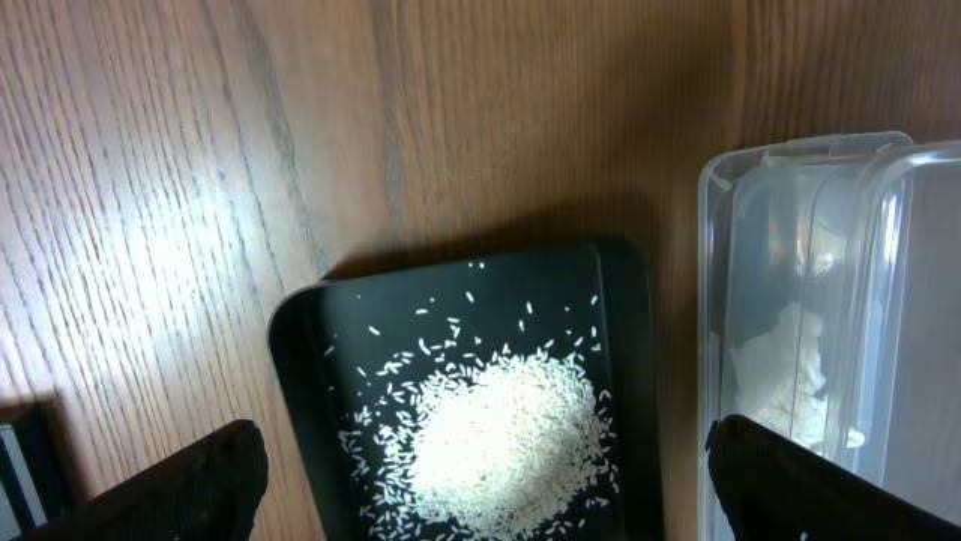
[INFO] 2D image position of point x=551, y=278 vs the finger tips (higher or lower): higher
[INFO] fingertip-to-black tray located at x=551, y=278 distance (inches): 7.5
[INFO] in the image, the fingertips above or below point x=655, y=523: above
